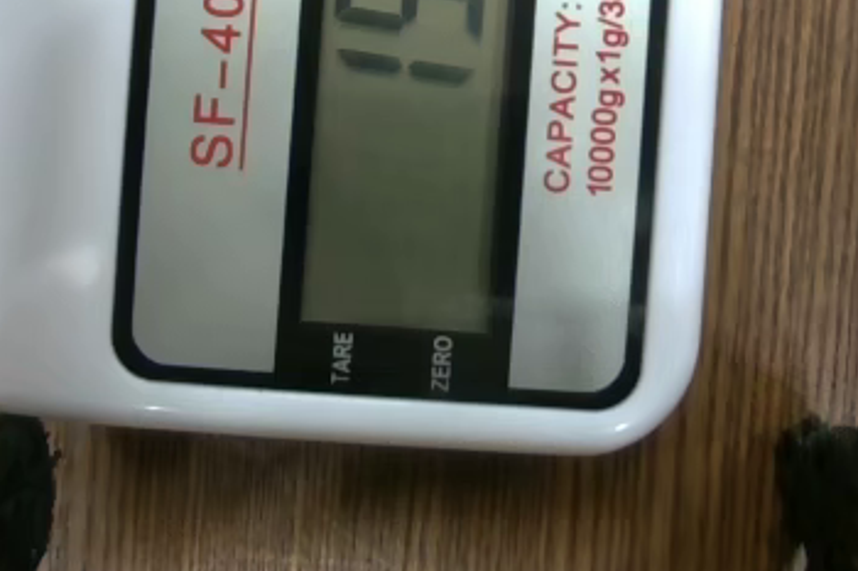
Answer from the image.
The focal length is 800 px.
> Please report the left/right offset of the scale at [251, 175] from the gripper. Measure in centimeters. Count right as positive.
-1.9
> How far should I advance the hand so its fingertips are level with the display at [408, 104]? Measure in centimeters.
0.8
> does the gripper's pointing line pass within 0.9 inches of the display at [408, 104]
No.
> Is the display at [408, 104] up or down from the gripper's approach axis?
up
